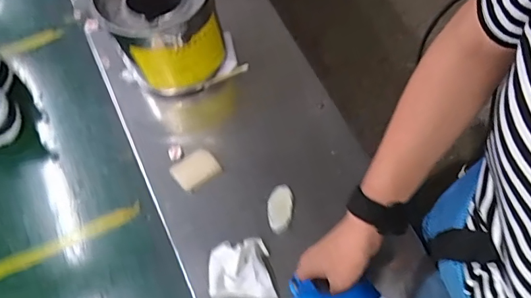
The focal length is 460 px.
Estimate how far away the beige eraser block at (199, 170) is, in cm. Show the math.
Edge pixels: (176, 182), (214, 156)
Real size ≈ 5.9 cm
Apparent size = √((214 - 176)² + (182 - 156)²) = 46 px
Depth = focal length × real size / apparent size = 460 × 5.9 / 46 = 59.0 cm
